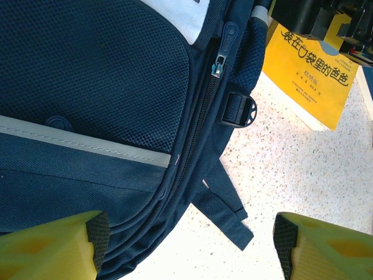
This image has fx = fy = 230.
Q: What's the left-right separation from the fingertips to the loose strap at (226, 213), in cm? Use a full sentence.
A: To be in line with the loose strap at (226, 213), the fingertips should slide 4.1cm right.
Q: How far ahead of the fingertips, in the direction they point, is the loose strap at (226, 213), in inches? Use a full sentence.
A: The forward distance from the fingertips along the approach axis to the loose strap at (226, 213) is 4.8in.
